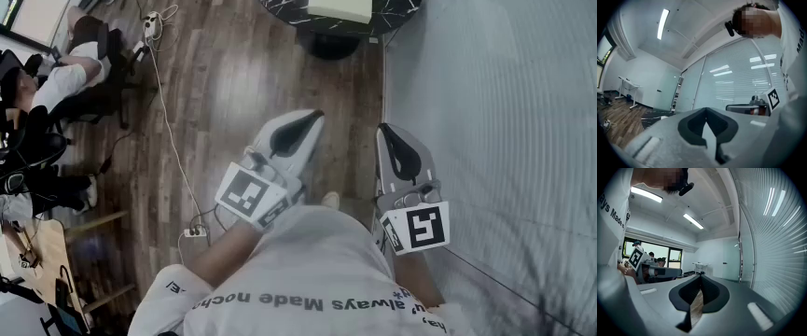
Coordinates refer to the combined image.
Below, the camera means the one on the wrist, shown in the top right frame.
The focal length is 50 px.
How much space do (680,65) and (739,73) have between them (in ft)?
10.336

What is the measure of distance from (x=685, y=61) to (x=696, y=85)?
272.8 centimetres

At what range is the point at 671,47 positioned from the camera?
7.439 feet

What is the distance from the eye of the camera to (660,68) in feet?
6.333

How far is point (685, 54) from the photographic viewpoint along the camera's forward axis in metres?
2.556

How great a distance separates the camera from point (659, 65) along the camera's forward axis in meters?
1.869

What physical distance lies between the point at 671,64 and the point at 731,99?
3164mm

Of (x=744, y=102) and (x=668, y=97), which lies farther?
(x=668, y=97)

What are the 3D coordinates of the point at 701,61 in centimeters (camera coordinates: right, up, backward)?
(-7.0, 61.7, -134.0)

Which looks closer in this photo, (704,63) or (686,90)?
(704,63)

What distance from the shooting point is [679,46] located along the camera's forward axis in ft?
7.354

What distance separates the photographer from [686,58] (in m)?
2.971

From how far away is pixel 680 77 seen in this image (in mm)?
2660

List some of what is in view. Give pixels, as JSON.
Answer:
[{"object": "table", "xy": [652, 118]}]

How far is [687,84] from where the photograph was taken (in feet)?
4.779

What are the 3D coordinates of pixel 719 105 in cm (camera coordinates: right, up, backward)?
(19.7, -28.0, -58.3)

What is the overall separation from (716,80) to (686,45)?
103.93 inches

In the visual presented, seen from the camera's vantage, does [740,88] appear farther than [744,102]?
Yes
